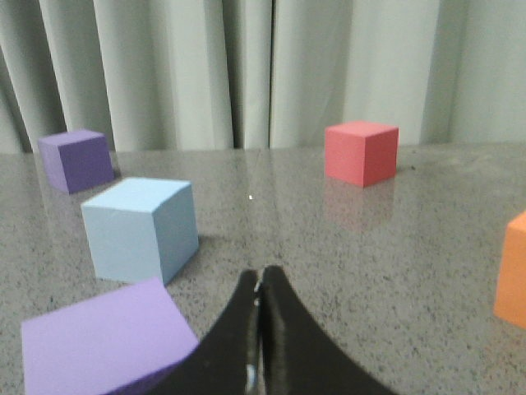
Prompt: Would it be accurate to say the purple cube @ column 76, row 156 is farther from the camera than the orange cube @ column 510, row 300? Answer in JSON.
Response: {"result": "yes"}

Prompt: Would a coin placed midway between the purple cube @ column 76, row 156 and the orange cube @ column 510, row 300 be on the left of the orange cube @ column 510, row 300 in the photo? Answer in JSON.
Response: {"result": "yes"}

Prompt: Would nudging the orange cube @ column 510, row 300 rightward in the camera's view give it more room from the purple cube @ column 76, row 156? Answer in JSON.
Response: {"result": "yes"}

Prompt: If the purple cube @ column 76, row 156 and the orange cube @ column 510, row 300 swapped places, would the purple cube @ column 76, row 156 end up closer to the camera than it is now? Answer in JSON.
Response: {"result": "yes"}

